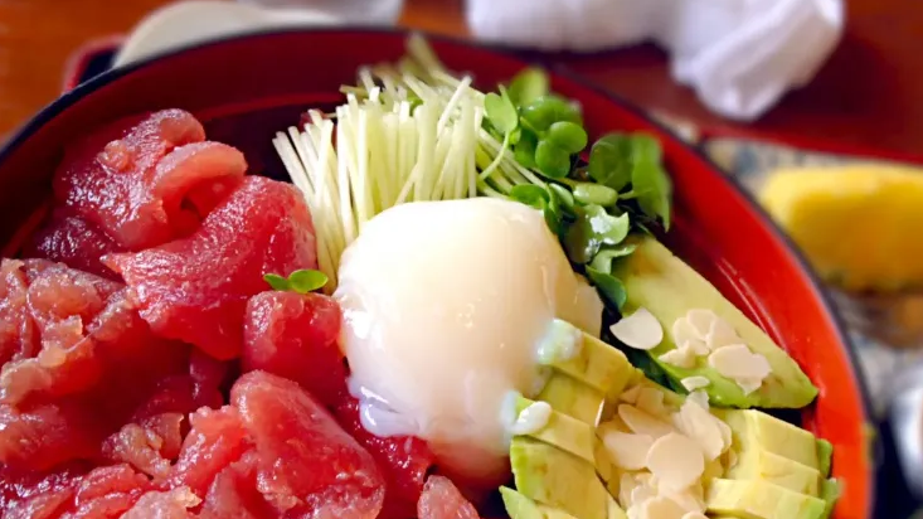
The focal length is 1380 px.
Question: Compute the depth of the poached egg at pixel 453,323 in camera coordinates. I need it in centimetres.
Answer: 27.3 cm

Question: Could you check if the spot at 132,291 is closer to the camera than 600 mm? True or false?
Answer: true

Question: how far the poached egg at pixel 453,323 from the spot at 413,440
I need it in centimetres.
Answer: 2.4 cm

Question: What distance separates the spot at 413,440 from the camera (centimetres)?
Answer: 27.1 cm

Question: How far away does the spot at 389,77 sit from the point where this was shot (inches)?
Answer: 11.7 in

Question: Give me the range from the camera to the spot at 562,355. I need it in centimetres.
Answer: 27.6 cm

